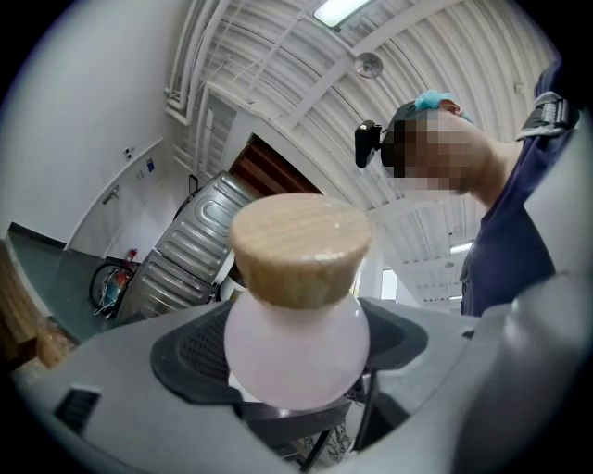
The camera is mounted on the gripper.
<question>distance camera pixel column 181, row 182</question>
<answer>8.6 feet.</answer>
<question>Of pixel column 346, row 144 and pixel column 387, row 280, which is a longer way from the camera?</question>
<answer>Pixel column 387, row 280.</answer>
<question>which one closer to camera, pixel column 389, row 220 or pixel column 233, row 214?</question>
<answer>Pixel column 233, row 214.</answer>
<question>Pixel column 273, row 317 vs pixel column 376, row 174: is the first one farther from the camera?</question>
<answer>No.</answer>
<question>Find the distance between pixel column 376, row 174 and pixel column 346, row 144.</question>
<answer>1.7 feet.</answer>
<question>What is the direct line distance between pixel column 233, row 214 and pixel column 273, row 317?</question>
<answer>3.7 feet.</answer>
